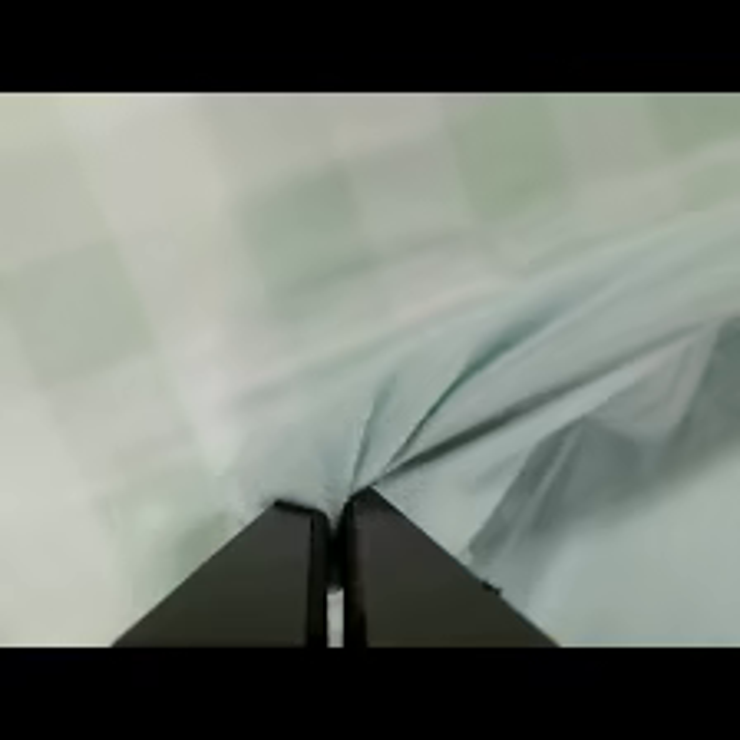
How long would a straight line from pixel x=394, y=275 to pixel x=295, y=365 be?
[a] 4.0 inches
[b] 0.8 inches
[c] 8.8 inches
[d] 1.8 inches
d
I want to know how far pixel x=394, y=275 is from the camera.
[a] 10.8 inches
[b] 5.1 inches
a
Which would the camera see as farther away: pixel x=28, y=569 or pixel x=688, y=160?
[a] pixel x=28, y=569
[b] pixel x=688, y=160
b
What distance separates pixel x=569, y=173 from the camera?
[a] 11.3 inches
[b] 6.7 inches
a
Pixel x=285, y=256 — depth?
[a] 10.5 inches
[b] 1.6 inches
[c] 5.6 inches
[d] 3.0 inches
a
